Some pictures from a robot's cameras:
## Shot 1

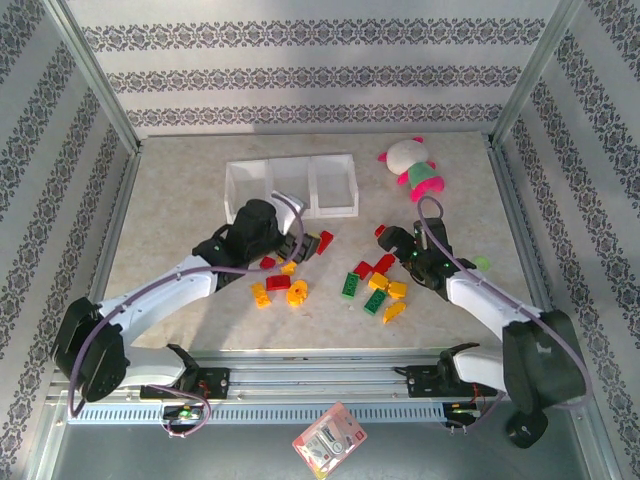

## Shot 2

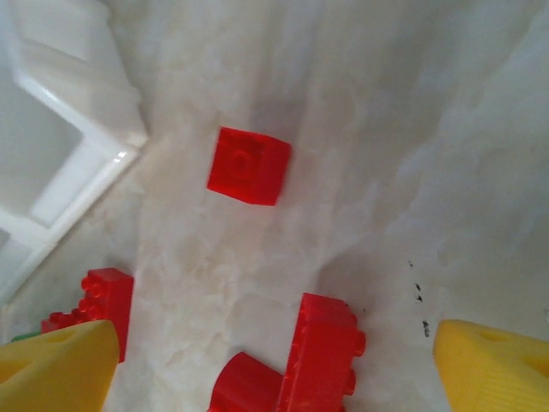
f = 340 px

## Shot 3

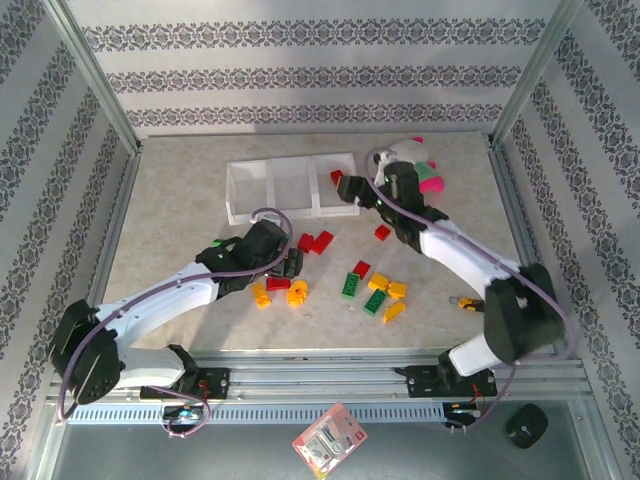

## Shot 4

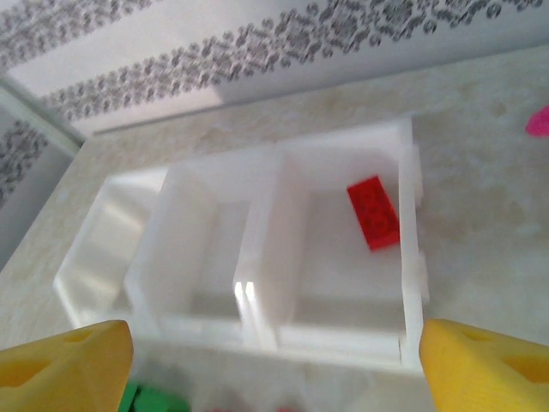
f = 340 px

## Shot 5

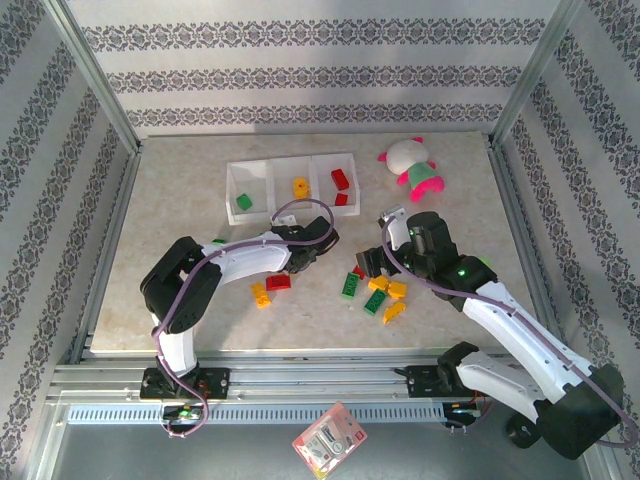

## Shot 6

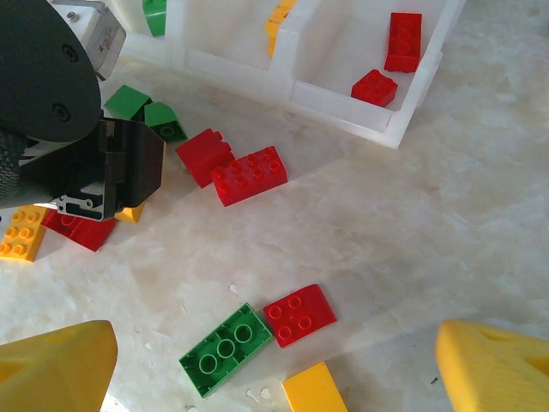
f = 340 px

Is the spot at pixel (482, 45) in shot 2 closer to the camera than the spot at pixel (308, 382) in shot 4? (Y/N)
Y
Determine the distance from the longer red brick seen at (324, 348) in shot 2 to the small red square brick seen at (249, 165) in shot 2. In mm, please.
85mm
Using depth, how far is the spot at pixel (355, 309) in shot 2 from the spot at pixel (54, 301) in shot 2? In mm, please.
299mm
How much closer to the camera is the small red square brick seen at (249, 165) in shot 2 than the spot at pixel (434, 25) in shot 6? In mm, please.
190mm
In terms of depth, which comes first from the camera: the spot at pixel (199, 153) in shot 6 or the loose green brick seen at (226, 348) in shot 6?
the loose green brick seen at (226, 348) in shot 6
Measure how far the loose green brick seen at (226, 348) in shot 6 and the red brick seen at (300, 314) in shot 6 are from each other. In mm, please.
59mm
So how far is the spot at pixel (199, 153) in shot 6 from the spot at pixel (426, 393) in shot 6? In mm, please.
259mm
